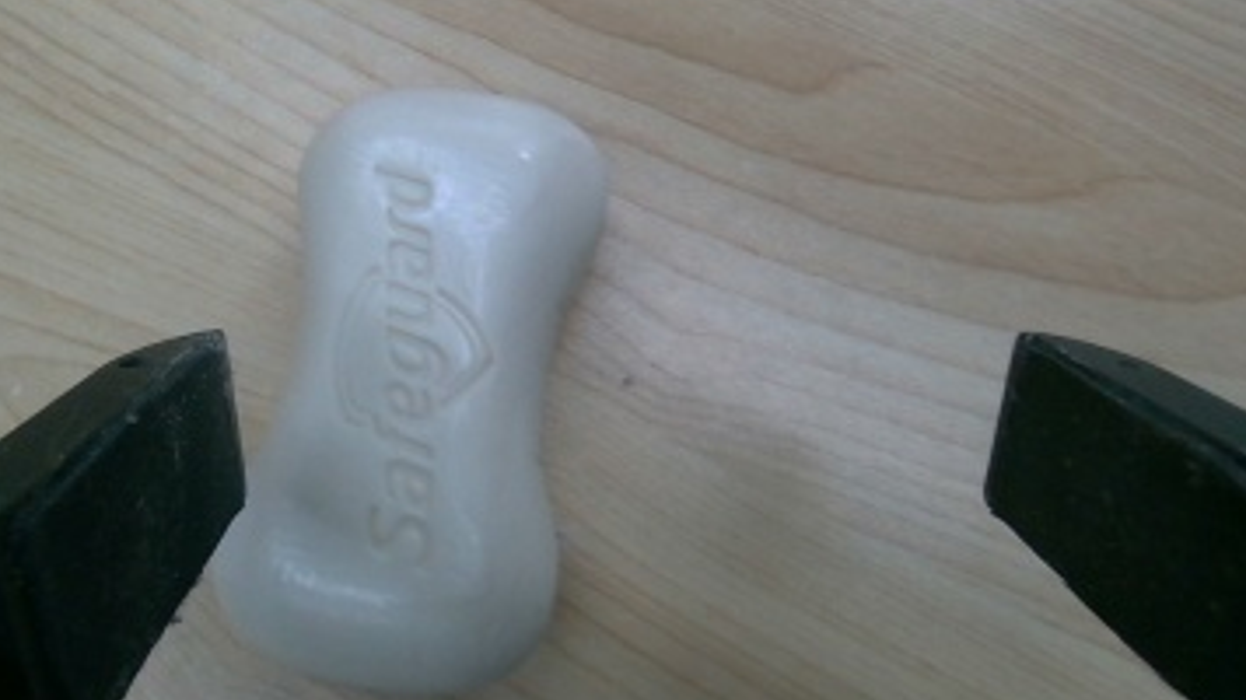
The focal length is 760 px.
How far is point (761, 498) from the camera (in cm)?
13.2
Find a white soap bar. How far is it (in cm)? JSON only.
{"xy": [386, 575], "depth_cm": 10.2}
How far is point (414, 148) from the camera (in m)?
0.118
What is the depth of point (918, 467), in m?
0.133
